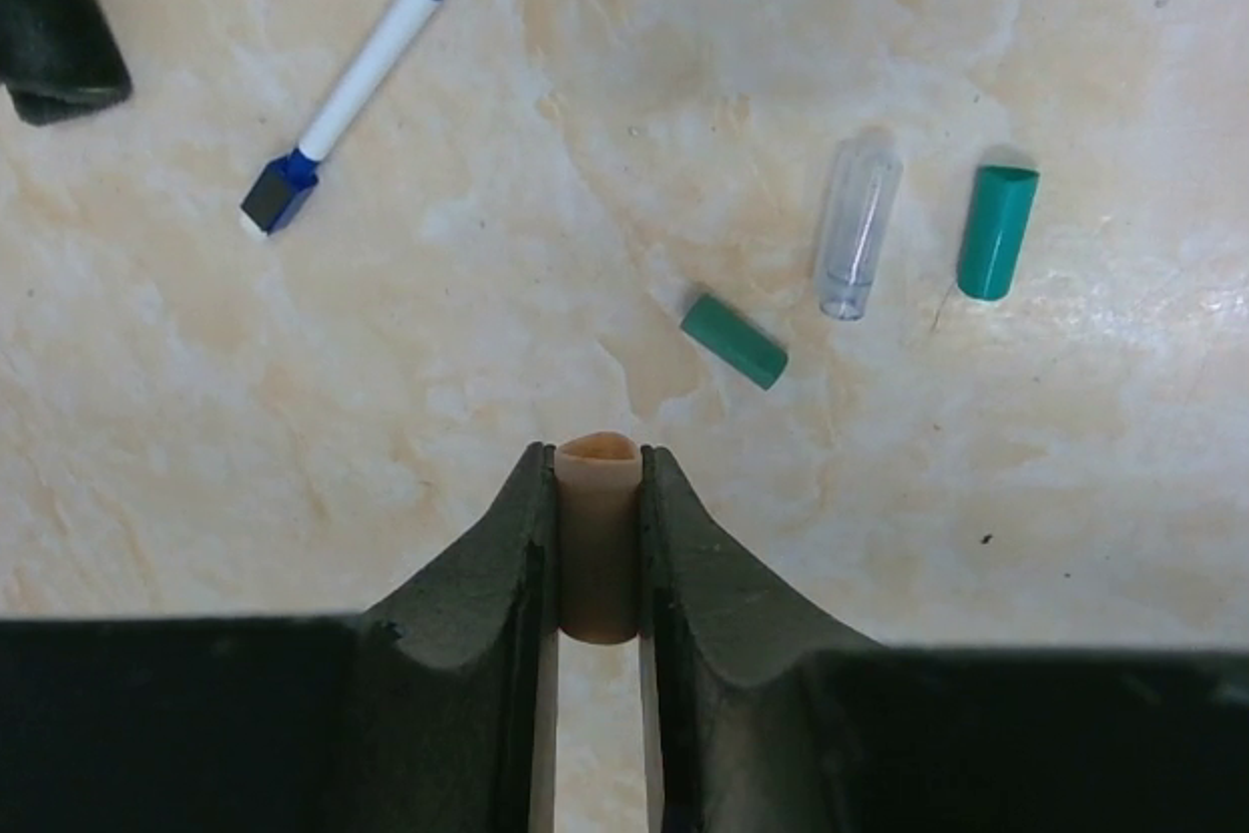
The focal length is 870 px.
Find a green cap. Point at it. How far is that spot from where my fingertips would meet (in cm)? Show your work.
Where the fingertips would meet: pixel (602, 470), depth ~ 14.9 cm
Green cap: pixel (1005, 187), depth ~ 19.6 cm
Ahead = object depth - fingertip depth = 19.6 - 14.9 = 4.7 cm
Right of the fingertips ~ 9.1 cm
Down from the fingertips ~ -5.8 cm
Total distance = sqrt(ahead**2 + right**2 + down**2) = sqrt(4.7**2 + 9.1**2 + (-5.8)**2) = 11.8 cm
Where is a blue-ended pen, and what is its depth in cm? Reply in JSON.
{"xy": [284, 185], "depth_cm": 26.6}
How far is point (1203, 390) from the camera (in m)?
0.208
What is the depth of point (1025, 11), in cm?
18.6
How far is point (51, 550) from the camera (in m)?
0.449
